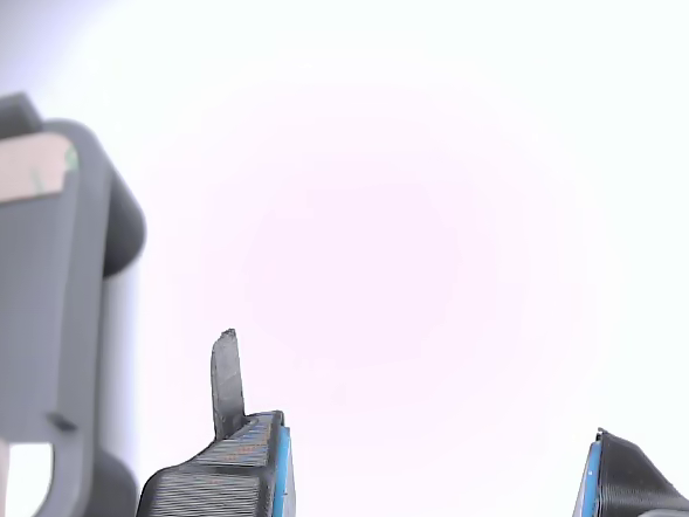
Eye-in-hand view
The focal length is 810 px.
Can you tell me which is farther away, the point at (404, 335) or the point at (184, 98)? Of the point at (404, 335) and the point at (184, 98), the one with the larger depth is the point at (184, 98).
Please tell me the depth of the point at (373, 250) as seen from the camera. In camera coordinates, the point at (373, 250) has a depth of 31.3 cm.
Estimate the camera's range to the point at (346, 233). The point at (346, 233) is at a depth of 31.7 cm.
Estimate the camera's range to the point at (173, 259). The distance between the lens and the point at (173, 259) is 32.1 cm.
